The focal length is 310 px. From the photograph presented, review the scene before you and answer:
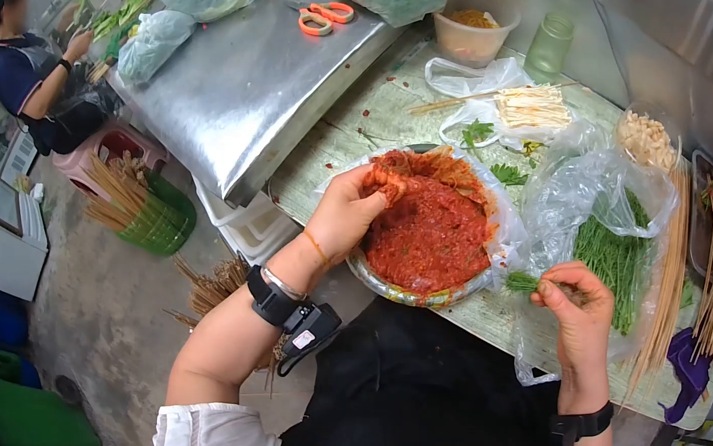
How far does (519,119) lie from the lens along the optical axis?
17.03 inches

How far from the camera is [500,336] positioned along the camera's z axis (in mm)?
372

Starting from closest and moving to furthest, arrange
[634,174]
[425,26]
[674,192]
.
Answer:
1. [674,192]
2. [634,174]
3. [425,26]

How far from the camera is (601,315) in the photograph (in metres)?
0.225

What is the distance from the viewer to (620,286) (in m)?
0.334

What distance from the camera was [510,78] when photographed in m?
0.464

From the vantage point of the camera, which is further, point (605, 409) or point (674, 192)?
point (674, 192)

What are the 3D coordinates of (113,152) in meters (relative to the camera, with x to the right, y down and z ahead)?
(-1.529, -0.379, 1.455)

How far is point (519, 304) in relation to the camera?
36.7 centimetres

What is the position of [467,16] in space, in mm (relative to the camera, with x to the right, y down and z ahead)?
(206, -401, 480)

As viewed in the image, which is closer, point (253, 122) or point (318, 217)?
point (318, 217)

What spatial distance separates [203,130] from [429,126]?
365 mm

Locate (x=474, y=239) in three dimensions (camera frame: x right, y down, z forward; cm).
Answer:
(13.9, 2.1, 35.4)

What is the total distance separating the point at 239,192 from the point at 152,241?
0.885 meters

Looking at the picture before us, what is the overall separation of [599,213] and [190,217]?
1275mm

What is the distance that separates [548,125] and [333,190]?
0.381 meters

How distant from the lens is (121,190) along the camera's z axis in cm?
79.4

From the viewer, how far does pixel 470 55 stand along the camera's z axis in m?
0.471

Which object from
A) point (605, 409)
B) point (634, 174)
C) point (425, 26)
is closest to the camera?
point (605, 409)

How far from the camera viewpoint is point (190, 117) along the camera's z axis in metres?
0.428

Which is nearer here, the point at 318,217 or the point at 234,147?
the point at 318,217

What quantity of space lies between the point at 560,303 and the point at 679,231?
0.412m

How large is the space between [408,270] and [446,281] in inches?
1.92
